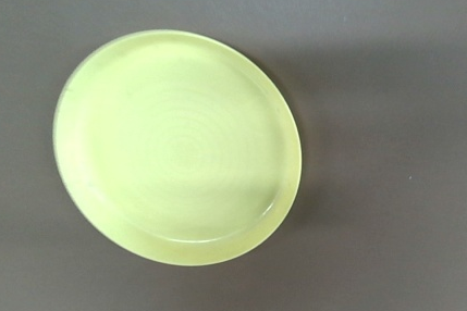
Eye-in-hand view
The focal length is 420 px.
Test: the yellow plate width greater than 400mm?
No.
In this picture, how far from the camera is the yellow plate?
About 332mm.
